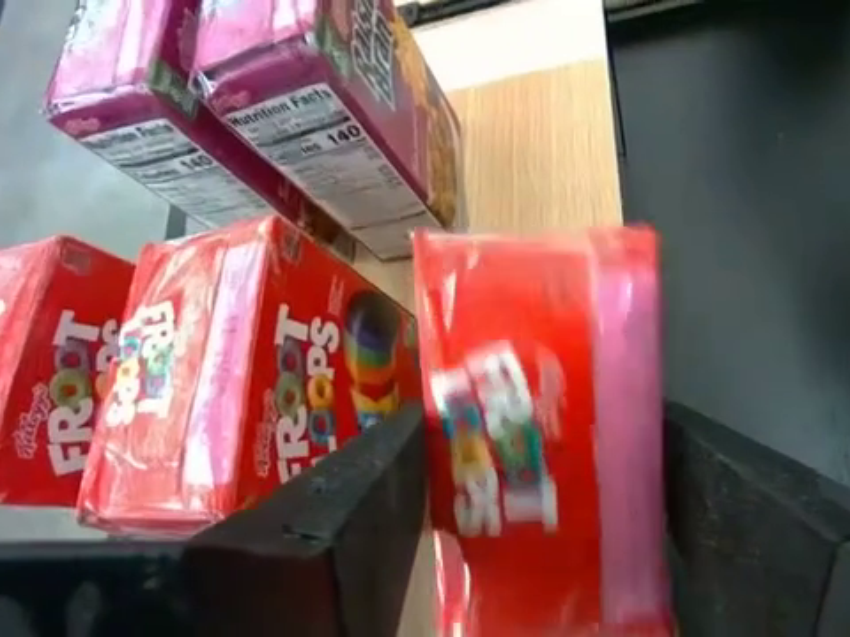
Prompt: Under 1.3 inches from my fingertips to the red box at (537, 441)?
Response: yes

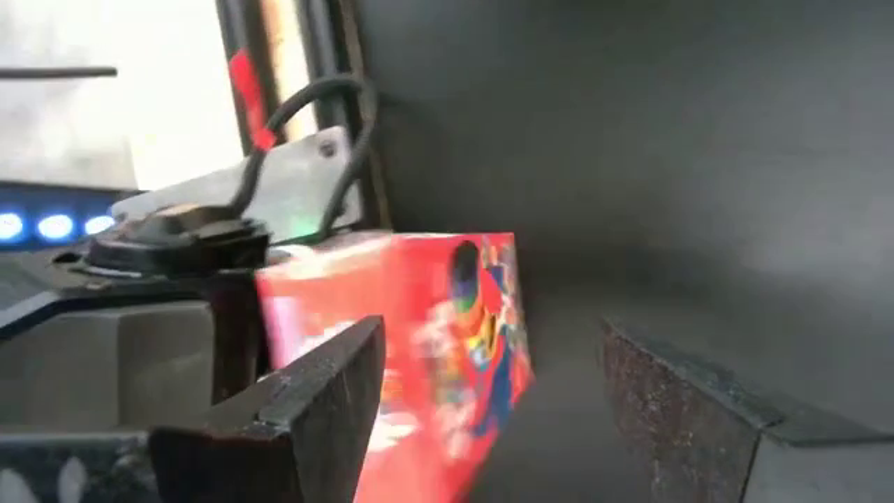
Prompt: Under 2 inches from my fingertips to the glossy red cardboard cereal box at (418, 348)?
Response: yes

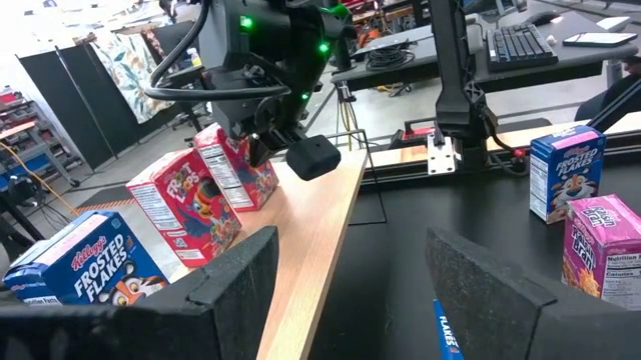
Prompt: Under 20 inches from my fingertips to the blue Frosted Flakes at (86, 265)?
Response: yes

